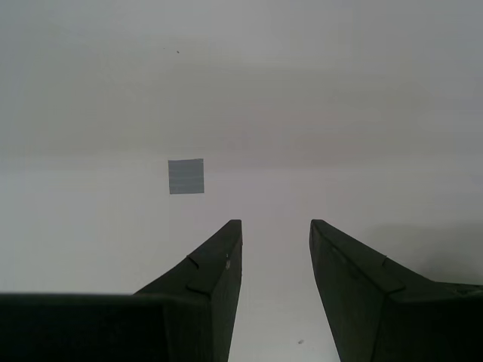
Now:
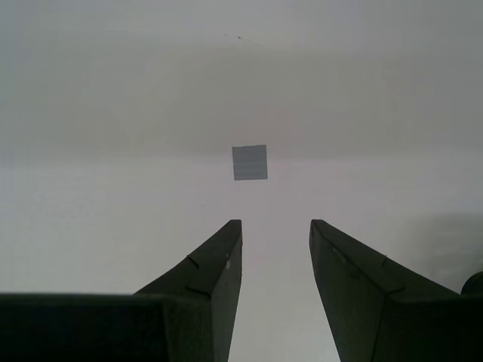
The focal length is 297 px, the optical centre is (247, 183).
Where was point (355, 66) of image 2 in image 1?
[293, 83]
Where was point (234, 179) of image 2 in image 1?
[169, 193]
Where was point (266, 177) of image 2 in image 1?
[202, 191]
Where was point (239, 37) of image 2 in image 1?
[177, 51]
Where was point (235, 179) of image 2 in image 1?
[171, 193]
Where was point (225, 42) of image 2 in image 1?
[163, 56]
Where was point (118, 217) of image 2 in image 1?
[44, 232]
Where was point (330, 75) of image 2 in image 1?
[268, 91]
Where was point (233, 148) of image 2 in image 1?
[169, 161]
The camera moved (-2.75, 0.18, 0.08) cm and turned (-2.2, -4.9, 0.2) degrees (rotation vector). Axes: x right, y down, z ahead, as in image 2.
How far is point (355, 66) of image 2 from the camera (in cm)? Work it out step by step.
In image 1: (293, 83)
Lens distortion: small
With the camera's turn undone = (293, 83) rotated by (2.2, 4.9, -0.2) degrees = (320, 68)
Parallax in x = 320 − 355 = -35 px
Pixels from centre = 320 − 247 = 73 px
Depth = (focal length × move right − pixels from centre × move ahead) / parallax = (297 × (-2.75) − 73 × 0.08) / (-35) = (-816.75 − 5.84) / (-35) = -822.59 / (-35) = 23.5 cm
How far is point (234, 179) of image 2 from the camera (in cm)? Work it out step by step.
In image 1: (169, 193)
Lens distortion: small
With the camera's turn undone = (169, 193) rotated by (2.2, 4.9, -0.2) degrees = (196, 182)
Parallax in x = 196 − 234 = -38 px
Pixels from centre = 196 − 247 = -51 px
Depth = (focal length × move right − pixels from centre × move ahead) / parallax = (297 × (-2.75) − (-51) × 0.08) / (-38) = (-816.75 − (-4.08)) / (-38) = -812.67 / (-38) = 21.4 cm
